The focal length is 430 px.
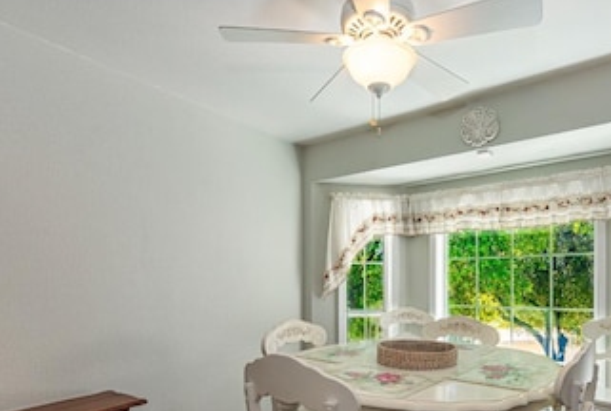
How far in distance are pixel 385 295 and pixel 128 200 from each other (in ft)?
6.85

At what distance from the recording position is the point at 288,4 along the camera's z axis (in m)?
1.91

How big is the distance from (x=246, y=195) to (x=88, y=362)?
4.80 feet

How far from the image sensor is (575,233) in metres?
2.77

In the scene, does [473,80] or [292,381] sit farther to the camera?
[473,80]

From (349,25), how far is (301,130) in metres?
1.75

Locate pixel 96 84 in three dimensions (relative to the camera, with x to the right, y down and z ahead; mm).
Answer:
(-1025, -566, 2521)

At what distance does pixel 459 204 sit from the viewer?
3.29 m

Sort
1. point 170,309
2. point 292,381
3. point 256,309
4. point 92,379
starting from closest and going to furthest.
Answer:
point 292,381, point 92,379, point 170,309, point 256,309

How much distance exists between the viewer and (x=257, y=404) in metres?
1.36

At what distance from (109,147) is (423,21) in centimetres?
176

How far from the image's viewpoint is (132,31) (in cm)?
222

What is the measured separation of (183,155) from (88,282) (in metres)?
0.94

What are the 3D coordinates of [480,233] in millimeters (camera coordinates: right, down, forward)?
(1433, 240, 3315)

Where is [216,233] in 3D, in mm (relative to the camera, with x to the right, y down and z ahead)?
(-558, 221, 2974)

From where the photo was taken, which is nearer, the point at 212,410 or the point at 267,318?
the point at 212,410

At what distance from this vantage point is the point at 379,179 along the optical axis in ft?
11.6

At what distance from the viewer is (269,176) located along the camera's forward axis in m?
3.41

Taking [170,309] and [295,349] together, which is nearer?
[170,309]

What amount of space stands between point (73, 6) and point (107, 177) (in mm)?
779

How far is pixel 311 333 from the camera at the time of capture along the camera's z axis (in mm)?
2484

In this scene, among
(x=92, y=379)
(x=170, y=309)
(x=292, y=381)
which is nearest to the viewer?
(x=292, y=381)

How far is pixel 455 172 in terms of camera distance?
127 inches
